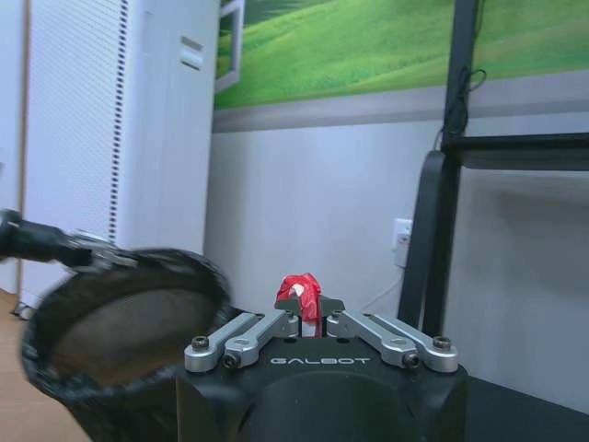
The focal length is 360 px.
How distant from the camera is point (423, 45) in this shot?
912 millimetres

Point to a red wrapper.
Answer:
[301, 290]

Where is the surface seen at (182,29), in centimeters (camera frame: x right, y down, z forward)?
(-28.2, -51.3, 94.4)

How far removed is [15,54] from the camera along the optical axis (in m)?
1.15

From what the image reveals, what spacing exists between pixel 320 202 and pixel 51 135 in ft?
2.66

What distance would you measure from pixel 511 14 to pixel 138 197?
96.8cm

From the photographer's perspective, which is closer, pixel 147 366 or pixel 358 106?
pixel 147 366

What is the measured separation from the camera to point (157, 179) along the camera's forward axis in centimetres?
93.3

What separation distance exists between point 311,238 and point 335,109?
392 millimetres

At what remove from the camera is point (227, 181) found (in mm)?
1302

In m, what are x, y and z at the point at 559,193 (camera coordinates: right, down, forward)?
(0.573, -0.065, 0.760)

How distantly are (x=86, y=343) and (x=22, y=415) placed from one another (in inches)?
16.41

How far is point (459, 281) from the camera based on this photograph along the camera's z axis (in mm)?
872

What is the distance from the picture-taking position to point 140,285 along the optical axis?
20.81 inches

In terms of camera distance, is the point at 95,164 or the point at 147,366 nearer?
the point at 147,366

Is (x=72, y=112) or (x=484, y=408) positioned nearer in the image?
(x=484, y=408)

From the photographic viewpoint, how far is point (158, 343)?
52.3 cm

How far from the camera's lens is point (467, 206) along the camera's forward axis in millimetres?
860
